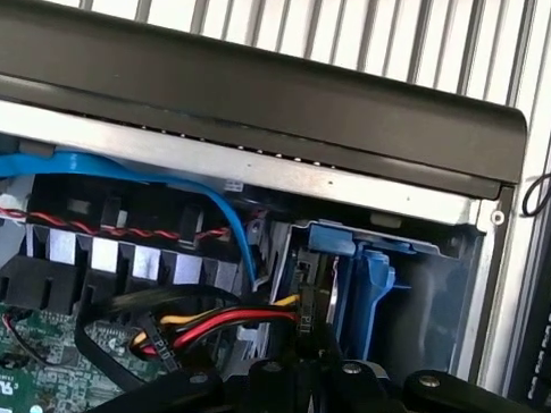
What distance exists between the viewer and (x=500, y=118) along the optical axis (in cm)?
16.2

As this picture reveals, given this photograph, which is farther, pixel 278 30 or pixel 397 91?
pixel 278 30

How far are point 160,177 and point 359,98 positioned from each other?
0.08 metres

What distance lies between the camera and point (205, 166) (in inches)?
5.93

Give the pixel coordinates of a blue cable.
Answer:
(235, 221)

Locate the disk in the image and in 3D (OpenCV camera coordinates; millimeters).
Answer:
[314,285], at (15, 31, 174)

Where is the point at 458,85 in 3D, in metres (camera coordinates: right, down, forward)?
(0.140, -0.093, 0.346)

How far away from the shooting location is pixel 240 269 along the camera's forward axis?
0.725ft

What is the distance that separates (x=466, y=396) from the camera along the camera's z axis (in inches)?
3.84

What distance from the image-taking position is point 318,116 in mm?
153

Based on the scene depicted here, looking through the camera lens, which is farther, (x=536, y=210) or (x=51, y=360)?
(x=536, y=210)

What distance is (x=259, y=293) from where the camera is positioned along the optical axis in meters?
0.20

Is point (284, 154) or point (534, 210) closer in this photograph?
point (284, 154)

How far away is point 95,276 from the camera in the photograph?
221 millimetres

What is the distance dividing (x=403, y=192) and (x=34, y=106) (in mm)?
128

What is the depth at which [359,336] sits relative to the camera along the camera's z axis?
0.20 m

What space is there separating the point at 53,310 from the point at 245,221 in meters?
0.11

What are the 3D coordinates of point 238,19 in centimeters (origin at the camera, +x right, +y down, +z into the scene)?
(-2.8, -13.9, 33.2)

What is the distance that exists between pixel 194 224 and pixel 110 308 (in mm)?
60
